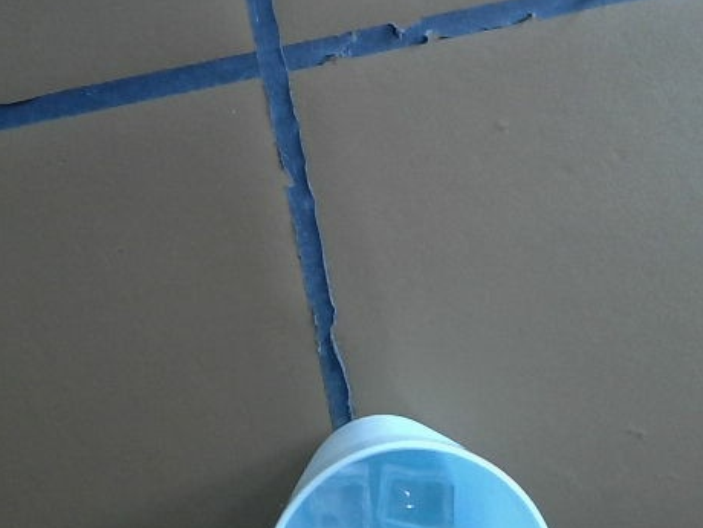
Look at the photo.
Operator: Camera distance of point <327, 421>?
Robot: approximately 10.3 in
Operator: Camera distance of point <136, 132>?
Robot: approximately 10.2 in
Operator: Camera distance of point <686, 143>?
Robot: approximately 10.5 in
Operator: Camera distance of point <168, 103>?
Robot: approximately 10.2 in
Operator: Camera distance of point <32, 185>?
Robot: approximately 10.2 in
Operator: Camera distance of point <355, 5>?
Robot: approximately 10.3 in
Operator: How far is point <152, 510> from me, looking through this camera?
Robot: approximately 10.3 in
